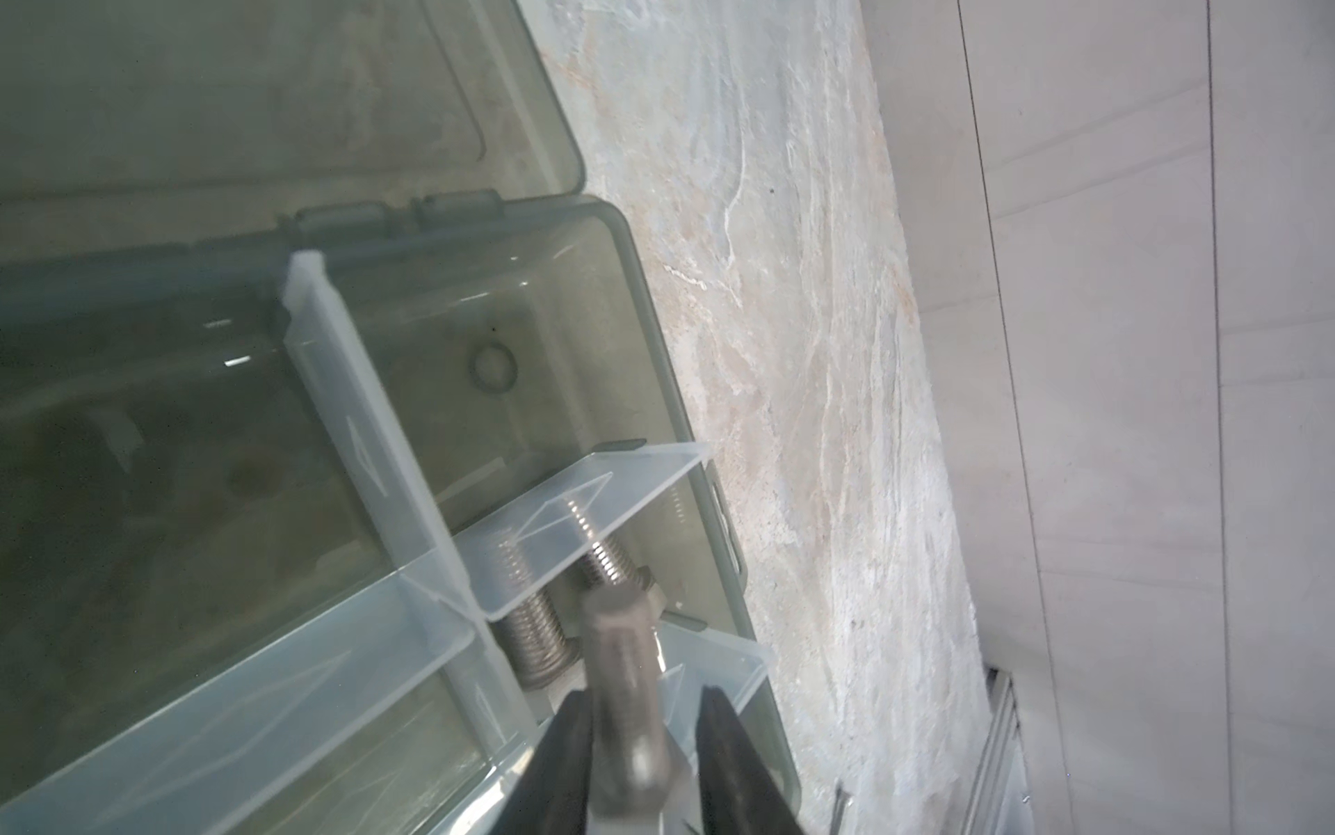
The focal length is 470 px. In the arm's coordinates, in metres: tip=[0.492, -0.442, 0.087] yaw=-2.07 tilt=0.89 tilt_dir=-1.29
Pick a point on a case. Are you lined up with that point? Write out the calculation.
Case: pixel (550, 303)
Going straight down, the gripper lands at: (501, 642)
Gap right in the picture ~ 0.012 m
Gap up in the picture ~ 0.100 m
Picture right, in the arm's axes = (cos(yaw), sin(yaw)) = (cos(-2.07), sin(-2.07)) = (-0.479, -0.878)
Picture up, in the arm's axes = (-sin(yaw), cos(yaw)) = (0.878, -0.479)
Move = gap right * picture right + gap up * picture up = 0.012 * (-0.479, -0.878) + 0.100 * (0.878, -0.479) = (0.082, -0.058) m
Target = tip + move = (0.492, -0.442) + (0.082, -0.058) = (0.574, -0.500) m
Distance to move = sqrt(0.082**2 + (-0.058)**2) = 0.100 m
Lined up (within 0.02 m)? 0.100 >= 0.02, so no
